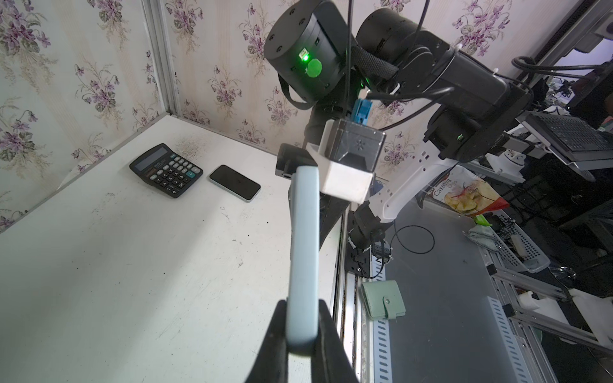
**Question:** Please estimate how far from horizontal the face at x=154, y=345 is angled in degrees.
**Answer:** 0

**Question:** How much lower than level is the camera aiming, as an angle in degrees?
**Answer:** 46

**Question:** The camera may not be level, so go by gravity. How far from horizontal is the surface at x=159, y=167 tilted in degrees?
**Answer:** 9

